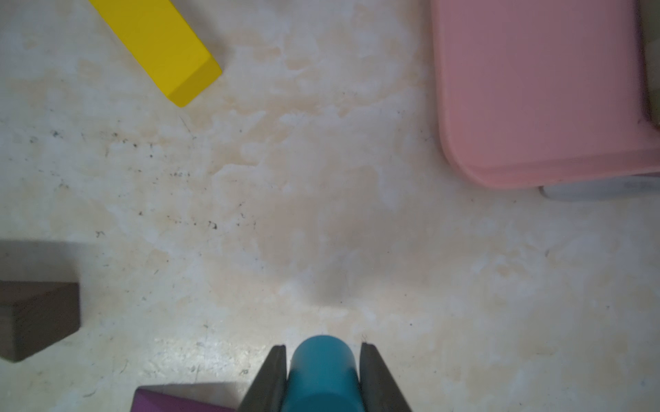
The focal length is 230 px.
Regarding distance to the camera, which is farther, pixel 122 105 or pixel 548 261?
pixel 548 261

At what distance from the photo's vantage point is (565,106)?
0.141 m

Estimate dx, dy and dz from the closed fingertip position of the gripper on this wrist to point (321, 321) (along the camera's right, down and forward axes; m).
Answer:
(-0.003, 0.008, 0.047)

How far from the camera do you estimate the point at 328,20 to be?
0.131 m

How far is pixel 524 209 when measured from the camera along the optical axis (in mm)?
147

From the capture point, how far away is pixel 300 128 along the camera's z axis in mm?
134

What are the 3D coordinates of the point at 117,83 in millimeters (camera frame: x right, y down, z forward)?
(-113, -69, 126)

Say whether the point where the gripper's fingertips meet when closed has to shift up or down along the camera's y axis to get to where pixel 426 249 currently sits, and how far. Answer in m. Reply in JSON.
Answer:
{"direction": "up", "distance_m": 0.033}

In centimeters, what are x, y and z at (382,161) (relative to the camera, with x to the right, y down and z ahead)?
(3.4, -3.2, 13.9)

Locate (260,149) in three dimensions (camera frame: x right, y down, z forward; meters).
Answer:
(-0.038, -0.037, 0.133)

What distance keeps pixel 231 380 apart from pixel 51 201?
139 millimetres

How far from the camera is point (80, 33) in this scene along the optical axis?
0.123 m

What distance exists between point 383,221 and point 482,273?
7.2 centimetres

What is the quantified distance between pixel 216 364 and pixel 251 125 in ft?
0.441

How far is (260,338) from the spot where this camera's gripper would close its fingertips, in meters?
0.063

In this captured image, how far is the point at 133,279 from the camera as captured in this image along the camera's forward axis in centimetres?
13.3

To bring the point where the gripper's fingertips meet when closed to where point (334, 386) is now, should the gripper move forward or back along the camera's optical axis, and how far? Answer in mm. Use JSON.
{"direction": "back", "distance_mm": 25}

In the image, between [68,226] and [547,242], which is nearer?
[68,226]

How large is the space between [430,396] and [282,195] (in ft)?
0.505

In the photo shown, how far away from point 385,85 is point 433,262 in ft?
0.343

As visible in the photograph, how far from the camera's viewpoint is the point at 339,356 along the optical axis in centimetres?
8.5

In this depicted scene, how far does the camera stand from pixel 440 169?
141mm

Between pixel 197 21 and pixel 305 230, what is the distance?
0.123m

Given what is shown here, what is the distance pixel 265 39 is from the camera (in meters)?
0.129

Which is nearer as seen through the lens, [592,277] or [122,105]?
[122,105]
